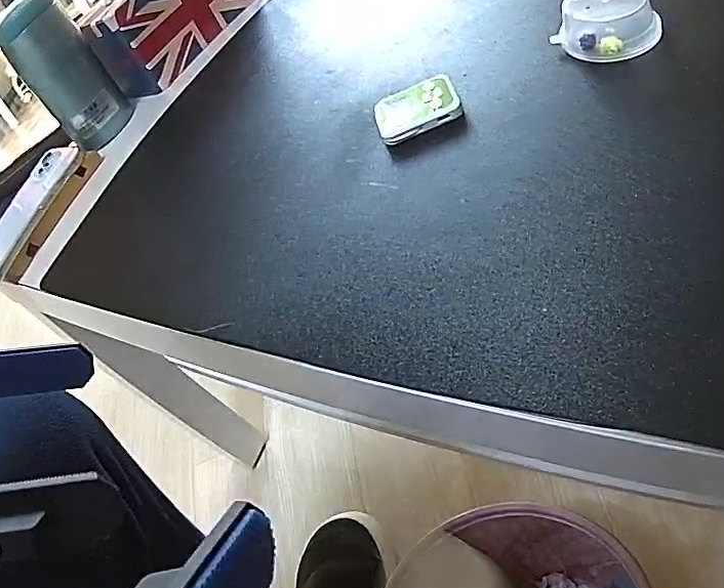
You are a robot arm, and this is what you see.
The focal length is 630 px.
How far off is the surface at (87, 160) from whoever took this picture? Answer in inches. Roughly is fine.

20

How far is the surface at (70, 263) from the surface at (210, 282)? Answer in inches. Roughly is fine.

7

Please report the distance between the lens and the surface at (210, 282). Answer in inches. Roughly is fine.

13

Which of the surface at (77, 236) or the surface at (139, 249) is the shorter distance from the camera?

surface at (139, 249)

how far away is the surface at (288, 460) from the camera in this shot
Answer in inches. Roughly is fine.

32

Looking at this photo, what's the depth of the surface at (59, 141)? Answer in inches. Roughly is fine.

65

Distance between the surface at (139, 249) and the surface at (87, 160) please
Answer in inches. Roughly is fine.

7

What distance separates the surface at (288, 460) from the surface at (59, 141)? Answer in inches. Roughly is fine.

52

